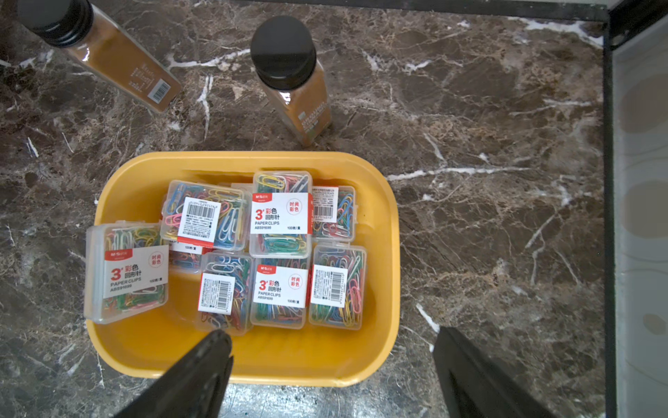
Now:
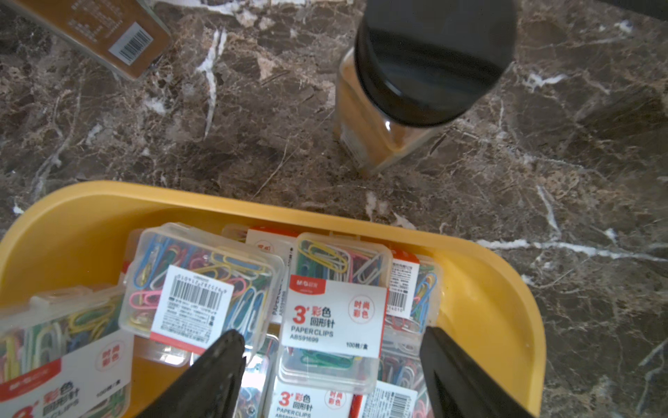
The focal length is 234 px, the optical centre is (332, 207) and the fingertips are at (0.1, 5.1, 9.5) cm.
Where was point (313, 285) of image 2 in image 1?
[265, 196]
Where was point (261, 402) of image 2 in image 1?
[249, 292]
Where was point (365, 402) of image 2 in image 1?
[314, 281]
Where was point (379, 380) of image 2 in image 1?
[322, 266]
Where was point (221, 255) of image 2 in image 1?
[214, 191]
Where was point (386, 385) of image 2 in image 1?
[326, 267]
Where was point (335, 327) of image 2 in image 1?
[280, 218]
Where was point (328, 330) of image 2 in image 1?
[276, 220]
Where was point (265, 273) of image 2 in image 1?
[240, 199]
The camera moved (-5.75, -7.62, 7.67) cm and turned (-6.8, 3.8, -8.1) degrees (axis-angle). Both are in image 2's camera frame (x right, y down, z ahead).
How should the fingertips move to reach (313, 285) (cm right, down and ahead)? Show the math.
Match in image 1: (265, 196)
Lens distortion: small
Corrected for the turn = (265, 196) rotated by (6.8, -3.8, 8.1) degrees = (251, 157)
Shift in y = 157 - 285 = -128 px
Pixels from centre = 157 - 207 = -50 px
Depth = (focal length * move down - pixels from centre * move ahead) / shift = (234 * (-7.62) - (-50) * 7.67) / (-128) = (-1783.08 - (-383.5)) / (-128) = -1399.58 / (-128) = 10.9 cm
Right of the camera ≈ -0.9 cm
Down from the camera ≈ 3.4 cm
Offset = (right, down, depth) - fingertips = (-0.9, 3.4, 10.9) - (0.1, 5.1, 9.5) = (-1.0, -1.7, 1.4) cm
Between the fingers? no
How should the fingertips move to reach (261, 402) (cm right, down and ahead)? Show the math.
Match in image 1: (249, 292)
Lens distortion: small
Corrected for the turn = (249, 292) rotated by (6.8, -3.8, 8.1) degrees = (225, 250)
Shift in y = 250 - 402 = -152 px
Pixels from centre = 250 - 207 = 43 px
Depth = (focal length * move down - pixels from centre * move ahead) / shift = (234 * (-7.62) - 43 * 7.67) / (-152) = (-1783.08 - 329.81) / (-152) = -2112.89 / (-152) = 13.9 cm
Right of the camera ≈ -4.3 cm
Down from the camera ≈ 10.8 cm
Offset = (right, down, depth) - fingertips = (-4.3, 10.8, 13.9) - (0.1, 5.1, 9.5) = (-4.4, 5.7, 4.4) cm
Between the fingers? no
